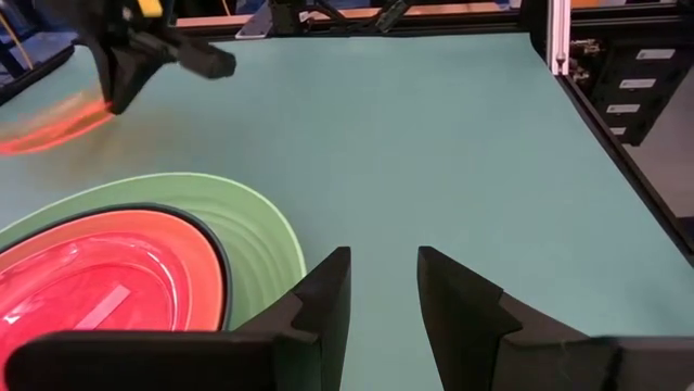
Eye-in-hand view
Of pixel 596,289 and pixel 226,141, which has the smaller depth?
pixel 596,289

Tell me how far into the scene the light green plate seen at 255,235 sits, measured from the camera. A rough figure will do.
approximately 257mm

Find the distance between pixel 386,27 and the camera. A rough figure will do.
approximately 517mm

Depth reading at pixel 152,315? A rough figure will do.
approximately 217mm

How much farther off is pixel 646,315 than pixel 72,343? A rough figure will do.
approximately 182mm

Is pixel 575,227 in excess of 600mm from the lens? Return a boolean.
false

